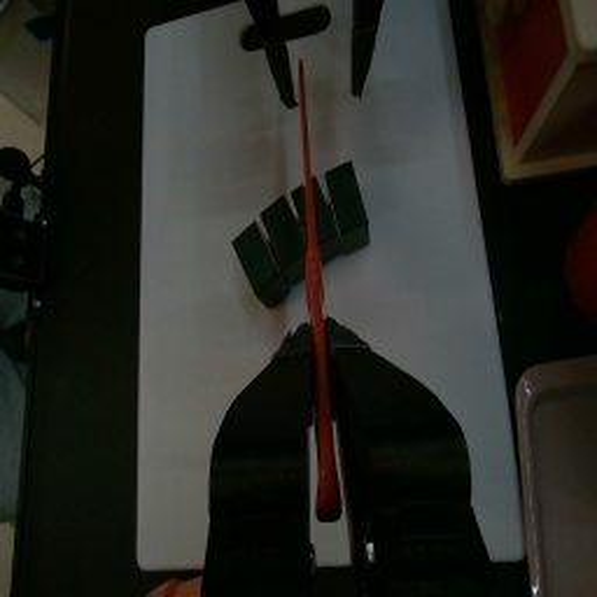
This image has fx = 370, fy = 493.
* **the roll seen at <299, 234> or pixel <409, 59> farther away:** pixel <409, 59>
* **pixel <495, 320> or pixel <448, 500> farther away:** pixel <495, 320>
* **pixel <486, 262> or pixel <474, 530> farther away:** pixel <486, 262>
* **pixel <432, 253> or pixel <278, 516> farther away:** pixel <432, 253>
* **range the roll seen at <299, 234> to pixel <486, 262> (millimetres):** 131
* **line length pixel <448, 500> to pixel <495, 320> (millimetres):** 205
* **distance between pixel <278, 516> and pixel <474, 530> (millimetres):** 37
